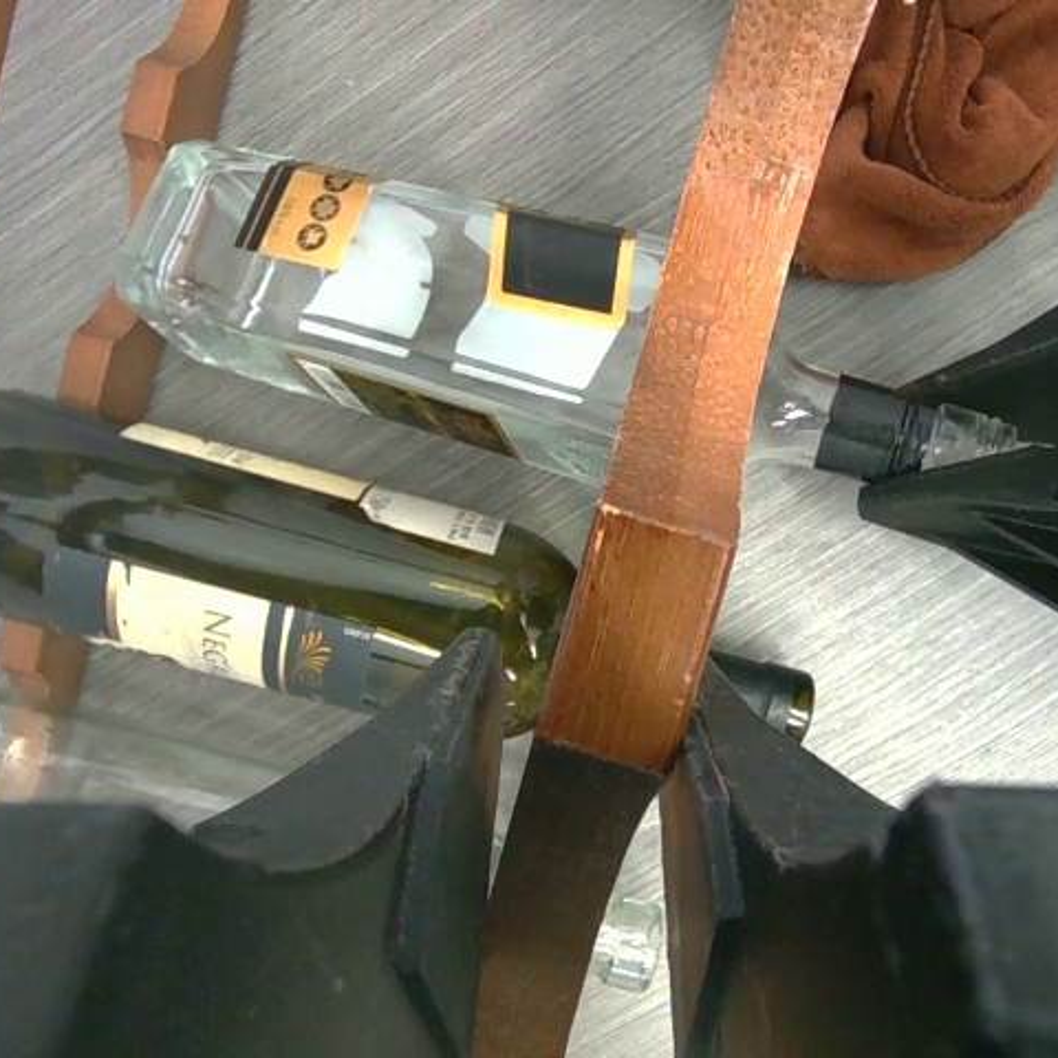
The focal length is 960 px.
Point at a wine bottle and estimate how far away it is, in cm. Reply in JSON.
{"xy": [144, 538], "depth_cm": 28.9}
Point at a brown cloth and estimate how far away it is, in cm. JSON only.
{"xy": [975, 78], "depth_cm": 31.3}
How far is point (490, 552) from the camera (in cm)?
30.6
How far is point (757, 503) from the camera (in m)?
0.356
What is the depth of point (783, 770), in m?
0.089
